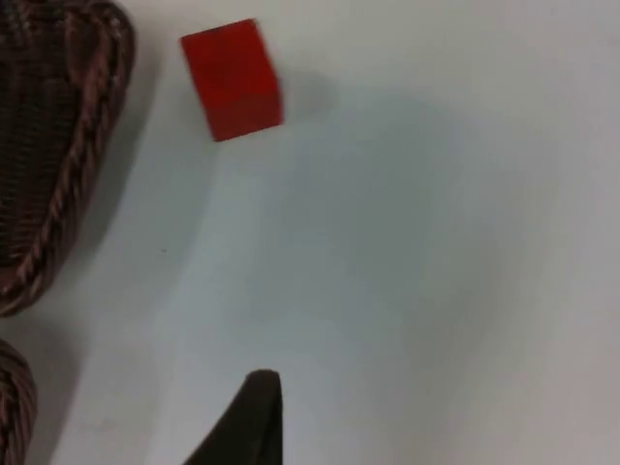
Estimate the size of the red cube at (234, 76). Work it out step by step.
Real span ≈ 6.5 cm
Edge pixels: (218, 28), (252, 131)
Span in pixels = √((252 − 218)² + (131 − 28)²) = 108 px
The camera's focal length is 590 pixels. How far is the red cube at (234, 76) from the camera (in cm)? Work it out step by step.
Distance from the camera = focal length × real span ÷ span in pixels = 590 × 6.5 ÷ 108 = 35.5 cm
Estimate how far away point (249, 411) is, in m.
0.10
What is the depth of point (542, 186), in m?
0.39
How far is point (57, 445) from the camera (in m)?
0.34
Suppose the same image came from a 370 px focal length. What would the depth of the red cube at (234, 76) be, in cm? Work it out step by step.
Distance from the camera = focal length × real span ÷ span in pixels = 370 × 6.5 ÷ 108 = 22.3 cm
